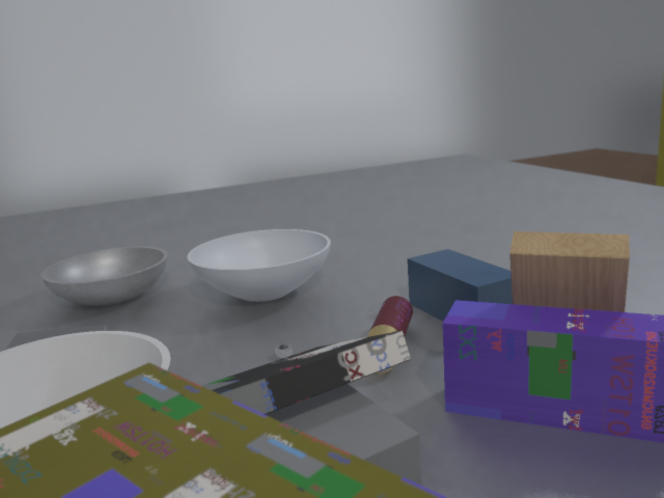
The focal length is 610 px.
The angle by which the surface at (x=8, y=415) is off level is 58°.
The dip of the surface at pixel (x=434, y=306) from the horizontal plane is 90°.
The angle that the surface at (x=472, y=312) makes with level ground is 0°.
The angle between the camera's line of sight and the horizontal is 16°.
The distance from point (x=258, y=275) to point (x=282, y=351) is 7.5 centimeters.
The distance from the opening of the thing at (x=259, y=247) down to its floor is 3.4 centimeters.
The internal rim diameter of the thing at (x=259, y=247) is 10.7 centimeters.
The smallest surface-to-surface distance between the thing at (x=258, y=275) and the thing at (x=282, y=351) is 6.5 centimeters.
